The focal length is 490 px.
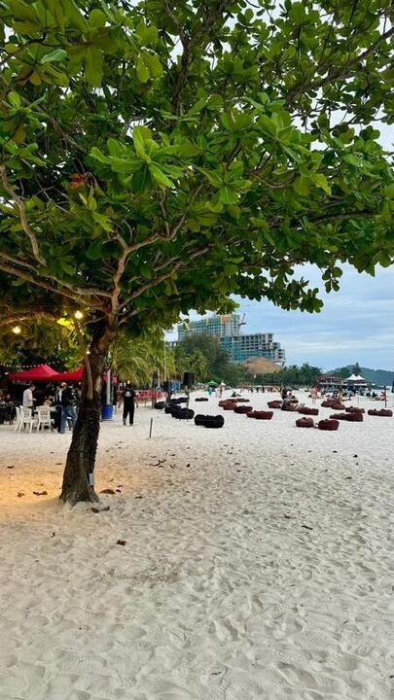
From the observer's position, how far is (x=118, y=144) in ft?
10.0

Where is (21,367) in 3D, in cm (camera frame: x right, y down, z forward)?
(-1117, 115, 3103)

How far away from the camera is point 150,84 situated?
6367mm

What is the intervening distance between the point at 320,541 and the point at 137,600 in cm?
280

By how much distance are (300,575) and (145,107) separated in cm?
590

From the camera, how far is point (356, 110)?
690 centimetres

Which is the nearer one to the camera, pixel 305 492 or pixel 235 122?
pixel 235 122

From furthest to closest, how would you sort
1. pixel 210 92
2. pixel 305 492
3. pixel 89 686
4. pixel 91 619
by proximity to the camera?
1. pixel 305 492
2. pixel 210 92
3. pixel 91 619
4. pixel 89 686

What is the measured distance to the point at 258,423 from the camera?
24.7m

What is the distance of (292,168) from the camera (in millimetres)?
4113

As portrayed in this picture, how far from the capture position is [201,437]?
60.2 ft

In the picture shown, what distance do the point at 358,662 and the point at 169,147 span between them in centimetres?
370

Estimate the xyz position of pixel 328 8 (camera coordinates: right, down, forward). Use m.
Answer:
(1.64, -4.26, 6.07)

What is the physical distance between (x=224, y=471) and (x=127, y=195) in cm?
834

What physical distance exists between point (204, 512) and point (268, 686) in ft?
14.7

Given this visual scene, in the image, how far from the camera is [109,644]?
3672 millimetres

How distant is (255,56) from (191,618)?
21.6ft

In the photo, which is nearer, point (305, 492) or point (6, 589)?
point (6, 589)

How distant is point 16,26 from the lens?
2.17m

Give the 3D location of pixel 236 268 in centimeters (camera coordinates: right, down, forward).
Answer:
(51, -103, 619)

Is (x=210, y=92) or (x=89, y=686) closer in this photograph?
(x=89, y=686)

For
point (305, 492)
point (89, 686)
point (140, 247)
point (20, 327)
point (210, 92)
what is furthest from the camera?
point (20, 327)

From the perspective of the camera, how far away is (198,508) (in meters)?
7.84
